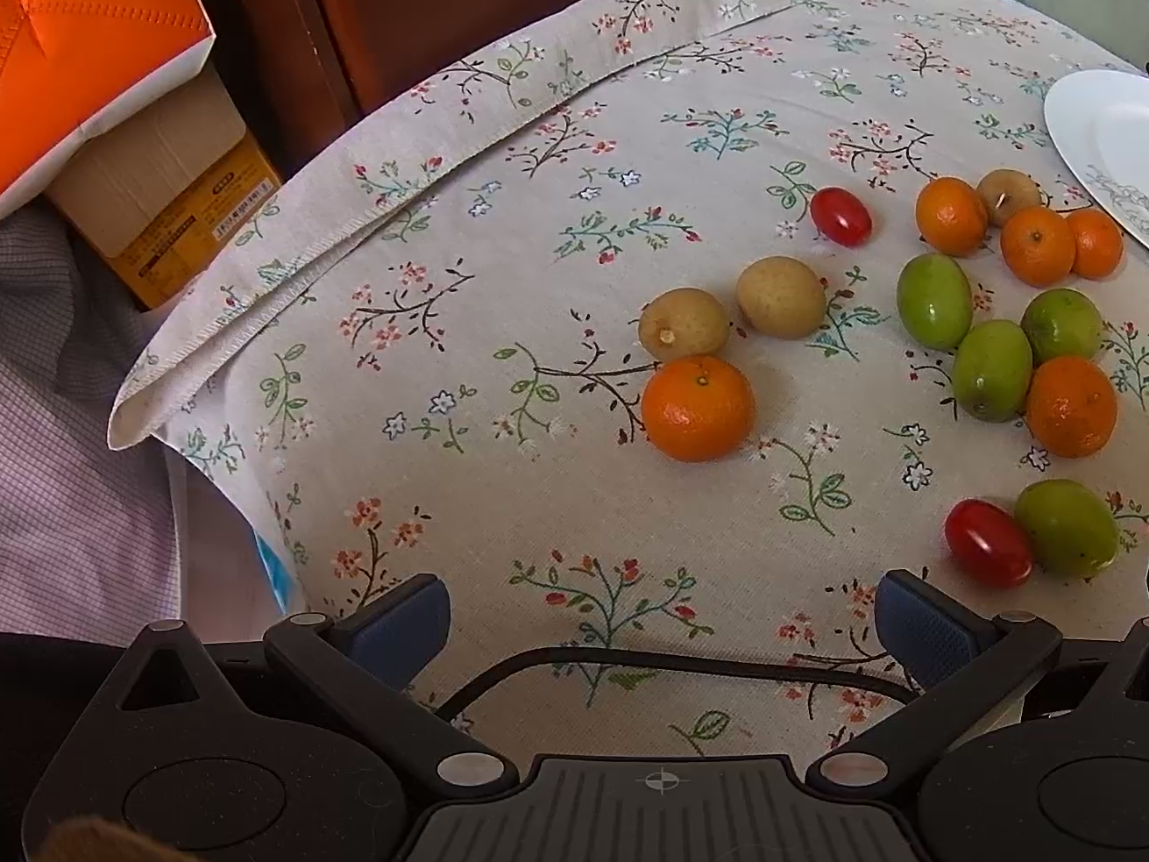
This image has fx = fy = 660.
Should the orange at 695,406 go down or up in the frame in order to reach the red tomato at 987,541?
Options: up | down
down
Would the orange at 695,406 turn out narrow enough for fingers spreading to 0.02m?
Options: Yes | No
No
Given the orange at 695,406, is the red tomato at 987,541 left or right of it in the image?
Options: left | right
right
